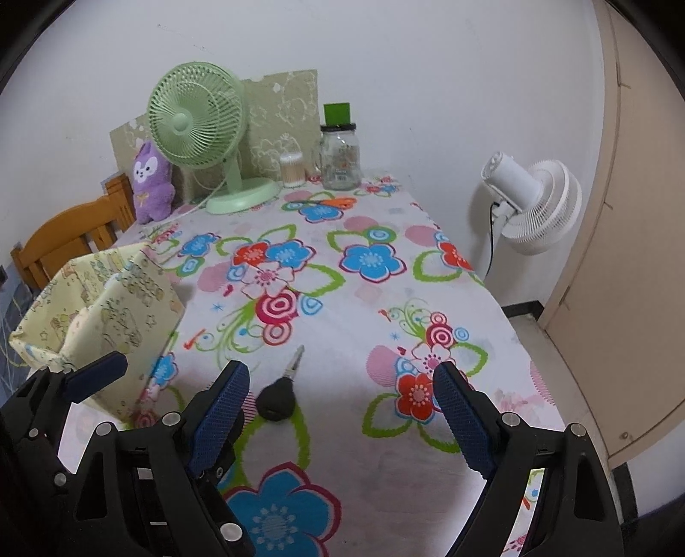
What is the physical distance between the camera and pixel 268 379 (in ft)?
0.68

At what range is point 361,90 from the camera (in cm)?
49.1

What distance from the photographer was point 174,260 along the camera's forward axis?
14.44 inches

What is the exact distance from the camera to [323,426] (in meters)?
0.17

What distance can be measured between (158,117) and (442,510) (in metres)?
0.64

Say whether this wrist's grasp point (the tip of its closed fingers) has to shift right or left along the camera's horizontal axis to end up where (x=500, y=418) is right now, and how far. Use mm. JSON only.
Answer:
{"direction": "right", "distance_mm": 52}

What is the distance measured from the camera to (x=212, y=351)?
23.0 cm

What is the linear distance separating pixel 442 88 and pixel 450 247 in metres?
0.49

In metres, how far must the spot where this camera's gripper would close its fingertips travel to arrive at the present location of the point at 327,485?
0.09

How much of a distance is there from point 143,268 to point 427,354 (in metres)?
0.28

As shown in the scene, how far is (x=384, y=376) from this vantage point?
20.4cm

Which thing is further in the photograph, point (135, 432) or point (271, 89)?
point (271, 89)

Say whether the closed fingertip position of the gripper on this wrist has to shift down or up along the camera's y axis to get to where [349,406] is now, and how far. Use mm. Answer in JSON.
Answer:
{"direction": "down", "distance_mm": 49}

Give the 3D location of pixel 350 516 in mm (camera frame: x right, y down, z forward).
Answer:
(7, 141, 123)

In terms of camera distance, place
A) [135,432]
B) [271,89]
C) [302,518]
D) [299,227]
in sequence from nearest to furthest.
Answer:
[135,432] → [302,518] → [299,227] → [271,89]

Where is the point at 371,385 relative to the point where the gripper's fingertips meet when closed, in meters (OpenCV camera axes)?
(0.024, 0.036, 0.070)

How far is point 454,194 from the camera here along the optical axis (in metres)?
0.69

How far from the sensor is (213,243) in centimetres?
39.2

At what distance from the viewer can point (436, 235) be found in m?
0.37

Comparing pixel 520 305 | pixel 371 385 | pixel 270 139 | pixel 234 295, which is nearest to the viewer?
pixel 371 385

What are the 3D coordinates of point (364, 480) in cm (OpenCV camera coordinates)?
(1.6, 12.3, 14.2)

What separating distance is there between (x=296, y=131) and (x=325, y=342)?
21.52 inches

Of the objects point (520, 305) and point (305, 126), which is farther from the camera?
point (520, 305)

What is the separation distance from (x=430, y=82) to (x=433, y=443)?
0.73m

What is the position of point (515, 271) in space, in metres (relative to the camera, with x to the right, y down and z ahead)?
(0.733, -0.095, 0.924)

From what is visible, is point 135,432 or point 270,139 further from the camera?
point 270,139

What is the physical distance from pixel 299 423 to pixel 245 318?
13.0 cm
